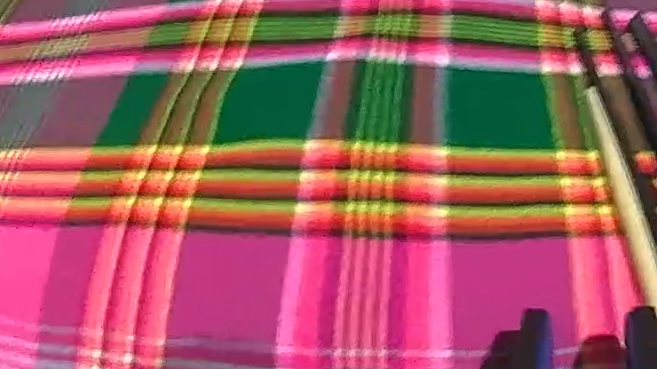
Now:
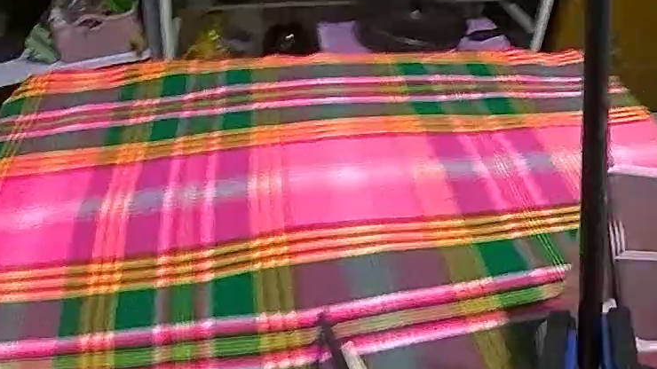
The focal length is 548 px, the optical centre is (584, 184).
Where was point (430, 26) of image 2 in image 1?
out of view
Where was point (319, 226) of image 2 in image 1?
out of view
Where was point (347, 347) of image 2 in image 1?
out of view
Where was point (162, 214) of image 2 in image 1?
out of view
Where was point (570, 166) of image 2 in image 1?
out of view
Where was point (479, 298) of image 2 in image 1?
out of view
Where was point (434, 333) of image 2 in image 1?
out of view
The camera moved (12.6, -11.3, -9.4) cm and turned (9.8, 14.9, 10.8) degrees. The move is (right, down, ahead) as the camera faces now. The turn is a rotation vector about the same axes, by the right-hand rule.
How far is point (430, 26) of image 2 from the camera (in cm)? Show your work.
Match in image 1: out of view, so can't triangulate
Estimated depth ~ 136.9 cm
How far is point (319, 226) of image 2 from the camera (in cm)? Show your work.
Match in image 1: out of view, so can't triangulate
Estimated depth ~ 36.8 cm
